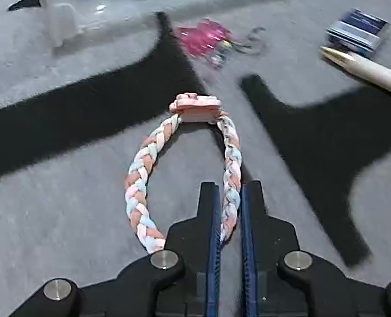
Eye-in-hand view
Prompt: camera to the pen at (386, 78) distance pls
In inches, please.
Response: 6.3

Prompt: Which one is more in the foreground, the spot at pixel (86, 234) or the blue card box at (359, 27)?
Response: spot at pixel (86, 234)

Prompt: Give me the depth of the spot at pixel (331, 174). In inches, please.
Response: 5.6

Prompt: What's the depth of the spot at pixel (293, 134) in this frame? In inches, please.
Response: 6.0

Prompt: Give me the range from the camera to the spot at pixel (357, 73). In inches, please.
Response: 6.7

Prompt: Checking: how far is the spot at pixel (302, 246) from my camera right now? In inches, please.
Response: 5.0

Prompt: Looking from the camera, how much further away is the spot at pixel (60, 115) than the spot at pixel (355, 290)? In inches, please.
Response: 3.3

